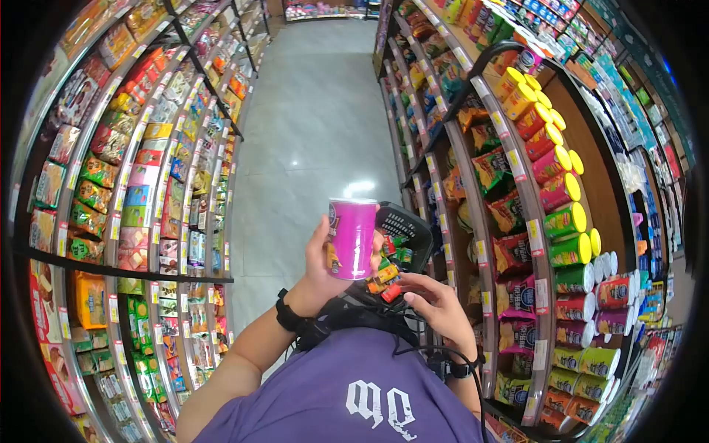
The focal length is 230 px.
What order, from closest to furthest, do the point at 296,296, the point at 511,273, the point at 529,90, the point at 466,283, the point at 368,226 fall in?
the point at 368,226
the point at 296,296
the point at 529,90
the point at 511,273
the point at 466,283

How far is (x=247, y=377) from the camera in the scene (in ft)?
0.84

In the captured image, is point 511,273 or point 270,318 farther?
point 511,273

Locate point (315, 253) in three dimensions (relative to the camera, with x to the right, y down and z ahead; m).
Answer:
(-0.058, 0.045, 0.325)

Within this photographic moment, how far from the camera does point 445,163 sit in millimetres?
1097

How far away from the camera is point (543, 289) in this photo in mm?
424

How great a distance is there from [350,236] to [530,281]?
2.027 ft

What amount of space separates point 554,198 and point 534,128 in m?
0.21

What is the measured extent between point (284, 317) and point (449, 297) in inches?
11.18

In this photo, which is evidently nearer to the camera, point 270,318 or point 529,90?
point 270,318

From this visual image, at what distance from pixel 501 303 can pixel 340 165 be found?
1619mm

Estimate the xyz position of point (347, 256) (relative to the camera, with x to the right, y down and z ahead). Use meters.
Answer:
(-0.010, 0.047, 0.305)

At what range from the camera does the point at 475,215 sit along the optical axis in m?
0.77

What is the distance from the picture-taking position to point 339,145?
73.06 inches

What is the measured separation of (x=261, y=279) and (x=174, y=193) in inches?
31.64

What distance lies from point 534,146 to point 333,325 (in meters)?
0.72

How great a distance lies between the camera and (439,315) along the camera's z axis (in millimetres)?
331

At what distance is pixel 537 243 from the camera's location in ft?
1.50

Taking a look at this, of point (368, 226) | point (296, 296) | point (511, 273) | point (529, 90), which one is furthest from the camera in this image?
point (511, 273)

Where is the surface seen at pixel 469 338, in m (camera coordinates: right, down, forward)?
(0.197, 0.202, 0.320)

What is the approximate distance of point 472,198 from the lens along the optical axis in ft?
2.59

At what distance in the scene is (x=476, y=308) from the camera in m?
0.90
